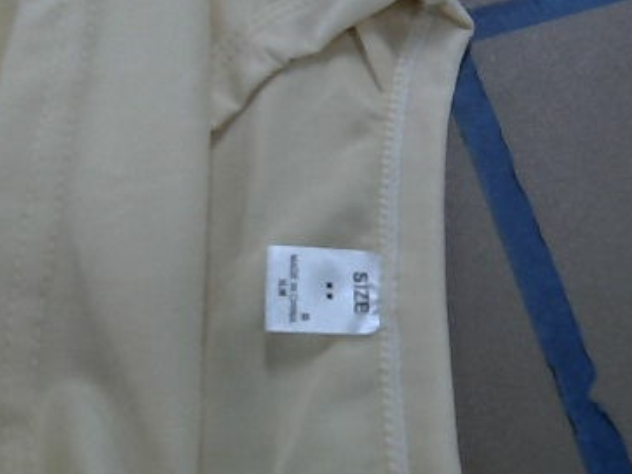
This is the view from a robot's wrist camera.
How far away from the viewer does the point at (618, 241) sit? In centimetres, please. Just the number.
18.2
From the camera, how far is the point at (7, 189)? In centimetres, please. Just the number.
19.0
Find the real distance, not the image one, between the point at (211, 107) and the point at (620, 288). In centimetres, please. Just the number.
10.6
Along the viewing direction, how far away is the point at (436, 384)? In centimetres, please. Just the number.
16.8
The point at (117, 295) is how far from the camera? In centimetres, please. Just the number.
17.8
